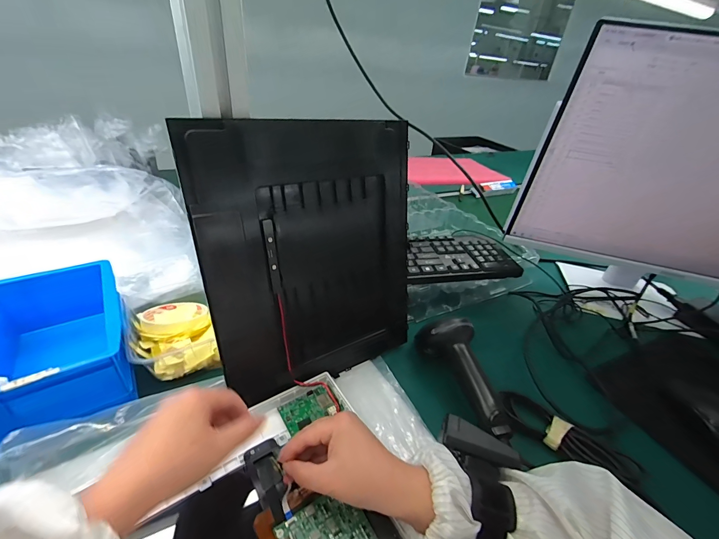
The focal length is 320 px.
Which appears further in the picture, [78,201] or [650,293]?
[650,293]

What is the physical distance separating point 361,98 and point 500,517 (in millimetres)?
652

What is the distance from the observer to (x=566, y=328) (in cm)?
53.9

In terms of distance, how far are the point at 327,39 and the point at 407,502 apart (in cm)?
70.1

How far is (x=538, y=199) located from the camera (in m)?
0.526

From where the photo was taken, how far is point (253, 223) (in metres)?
0.296

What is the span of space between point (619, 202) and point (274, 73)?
0.701m

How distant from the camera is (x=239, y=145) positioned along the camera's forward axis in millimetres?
274

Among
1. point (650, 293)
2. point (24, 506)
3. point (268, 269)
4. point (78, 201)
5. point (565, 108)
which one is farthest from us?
point (650, 293)

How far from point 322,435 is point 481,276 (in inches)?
14.24

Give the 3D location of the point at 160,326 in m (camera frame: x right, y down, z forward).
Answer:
(-0.265, 0.076, 0.432)

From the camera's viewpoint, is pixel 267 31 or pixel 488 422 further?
pixel 267 31

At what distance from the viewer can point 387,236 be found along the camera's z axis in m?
0.410

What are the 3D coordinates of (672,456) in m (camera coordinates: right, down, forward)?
(0.368, 0.220, 0.382)

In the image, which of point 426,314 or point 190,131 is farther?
point 426,314

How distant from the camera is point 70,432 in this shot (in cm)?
29.4

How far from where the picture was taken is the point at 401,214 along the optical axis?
410 millimetres

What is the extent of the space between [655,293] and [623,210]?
0.179 meters

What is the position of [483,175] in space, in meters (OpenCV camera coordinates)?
(0.470, -0.354, 1.227)

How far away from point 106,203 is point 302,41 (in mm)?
476

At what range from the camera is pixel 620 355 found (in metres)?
0.501

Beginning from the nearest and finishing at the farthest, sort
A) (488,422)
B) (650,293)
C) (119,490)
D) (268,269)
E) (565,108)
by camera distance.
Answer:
(119,490) → (268,269) → (488,422) → (565,108) → (650,293)

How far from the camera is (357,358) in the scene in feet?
1.425
